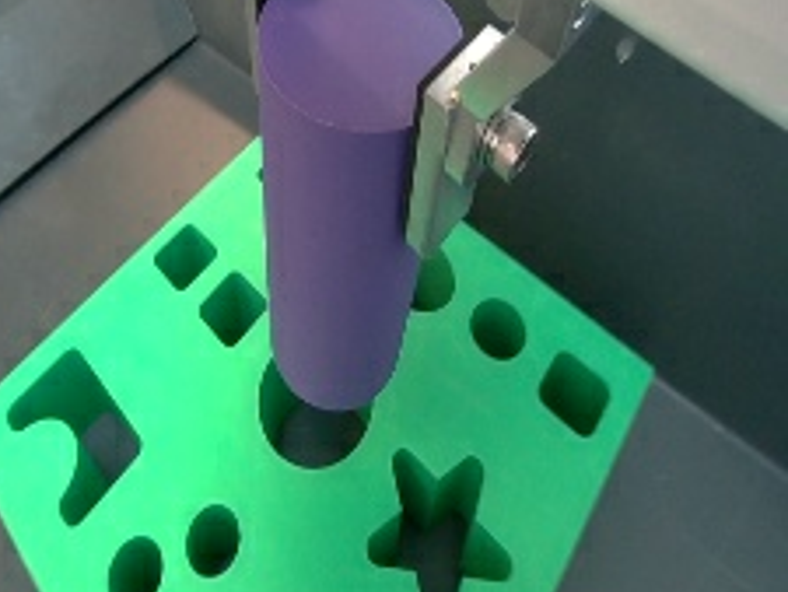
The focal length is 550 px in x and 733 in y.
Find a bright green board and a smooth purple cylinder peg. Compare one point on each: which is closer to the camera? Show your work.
Bright green board: pixel (516, 464), depth ~ 23.1 cm
Smooth purple cylinder peg: pixel (344, 47), depth ~ 13.2 cm
Compare the depths: 13.2 < 23.1
Closer to the camera: smooth purple cylinder peg
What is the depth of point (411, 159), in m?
0.13
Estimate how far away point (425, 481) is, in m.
0.24
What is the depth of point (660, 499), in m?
0.27
